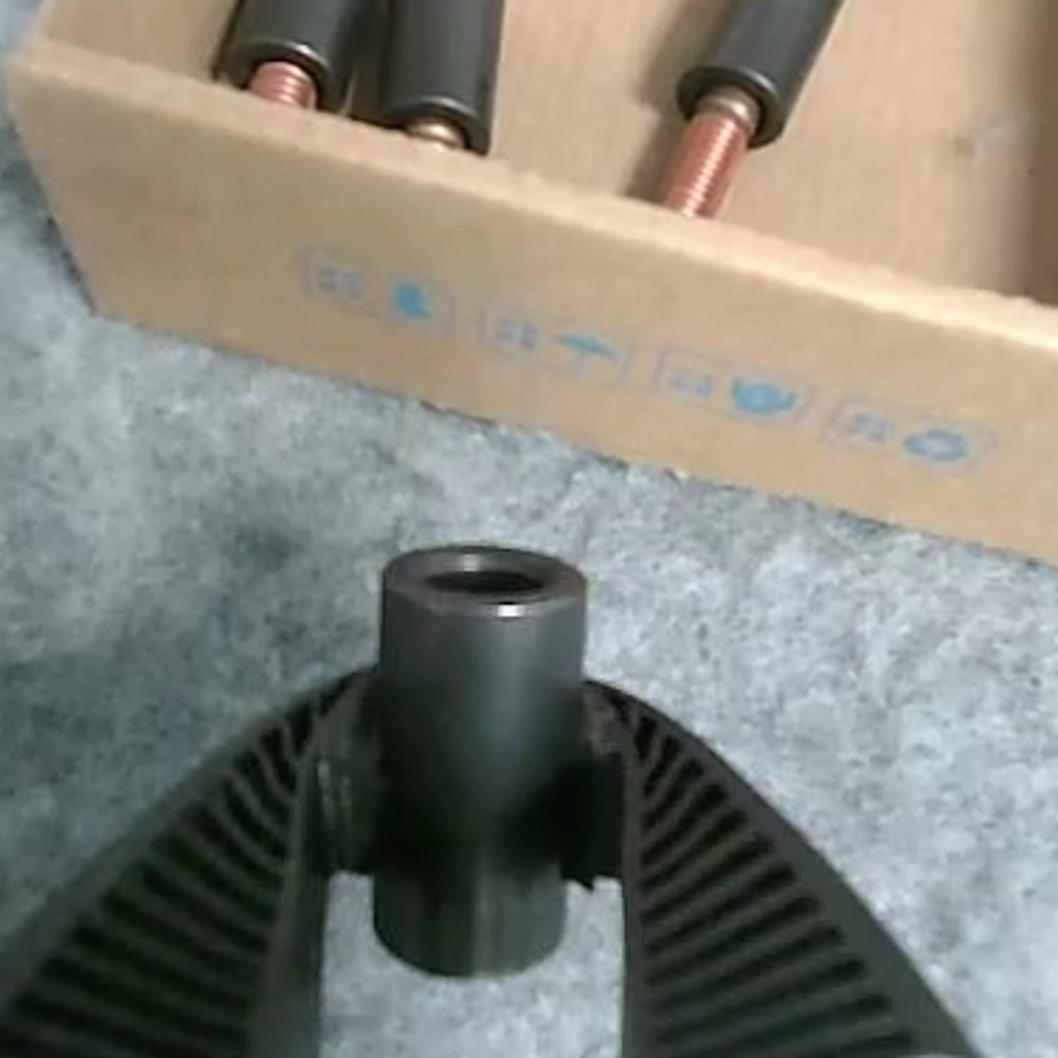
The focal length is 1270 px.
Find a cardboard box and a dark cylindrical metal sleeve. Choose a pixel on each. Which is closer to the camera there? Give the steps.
Cardboard box: at (1005, 204), depth ≈ 20.4 cm
Dark cylindrical metal sleeve: at (482, 626), depth ≈ 11.1 cm
Depths: 11.1 < 20.4
Closer: dark cylindrical metal sleeve
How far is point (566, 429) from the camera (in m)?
0.174
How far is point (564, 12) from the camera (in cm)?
21.2
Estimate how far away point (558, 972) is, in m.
0.150
